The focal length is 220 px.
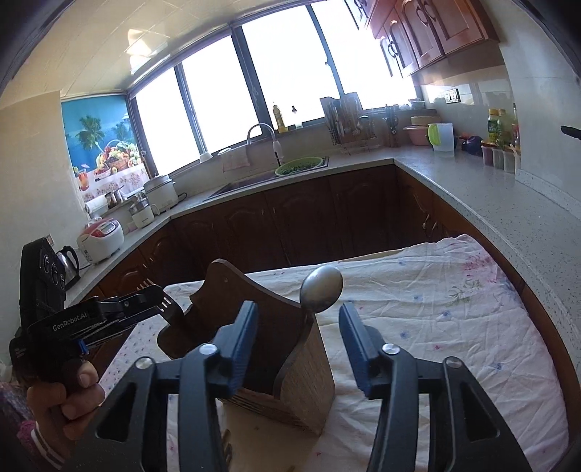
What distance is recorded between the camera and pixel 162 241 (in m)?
1.26

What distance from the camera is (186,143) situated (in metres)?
1.80

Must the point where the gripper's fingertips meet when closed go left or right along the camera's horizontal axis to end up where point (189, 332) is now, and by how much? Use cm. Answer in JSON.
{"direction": "left", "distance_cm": 10.9}

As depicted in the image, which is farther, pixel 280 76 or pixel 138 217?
pixel 280 76

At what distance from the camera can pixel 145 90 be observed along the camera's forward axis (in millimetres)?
1496

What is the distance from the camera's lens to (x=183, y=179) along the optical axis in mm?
1821

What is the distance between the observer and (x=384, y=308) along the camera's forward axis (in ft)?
1.01

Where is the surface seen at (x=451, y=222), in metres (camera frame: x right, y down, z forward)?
(0.421, -0.074, 0.495)

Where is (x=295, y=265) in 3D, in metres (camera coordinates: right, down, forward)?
(0.000, 0.100, 1.400)

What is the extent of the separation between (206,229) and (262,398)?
137.0 centimetres

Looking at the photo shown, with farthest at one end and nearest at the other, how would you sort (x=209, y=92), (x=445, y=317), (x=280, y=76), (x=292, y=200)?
(x=209, y=92) → (x=280, y=76) → (x=292, y=200) → (x=445, y=317)

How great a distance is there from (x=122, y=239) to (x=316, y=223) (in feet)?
3.84

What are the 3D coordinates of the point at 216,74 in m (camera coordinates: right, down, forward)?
(-0.695, -1.544, 1.444)

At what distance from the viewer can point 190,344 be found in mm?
195

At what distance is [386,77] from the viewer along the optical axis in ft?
3.93

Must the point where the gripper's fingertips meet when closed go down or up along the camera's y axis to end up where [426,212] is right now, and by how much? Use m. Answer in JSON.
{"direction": "up", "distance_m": 0.167}

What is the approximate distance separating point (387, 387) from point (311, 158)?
4.815ft

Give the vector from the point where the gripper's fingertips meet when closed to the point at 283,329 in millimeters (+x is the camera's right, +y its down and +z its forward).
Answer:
(-11, 27, 41)

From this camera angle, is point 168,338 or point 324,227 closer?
point 168,338

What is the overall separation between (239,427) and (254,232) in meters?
1.18

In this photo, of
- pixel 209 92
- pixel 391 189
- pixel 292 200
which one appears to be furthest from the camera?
pixel 209 92

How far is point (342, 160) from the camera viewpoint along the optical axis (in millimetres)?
1202

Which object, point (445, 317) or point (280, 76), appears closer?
point (445, 317)

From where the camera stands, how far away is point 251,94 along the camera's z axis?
150.8 centimetres

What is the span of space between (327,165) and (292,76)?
38.35 inches

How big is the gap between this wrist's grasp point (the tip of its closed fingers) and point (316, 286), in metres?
0.03

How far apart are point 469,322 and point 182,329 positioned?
35.4cm
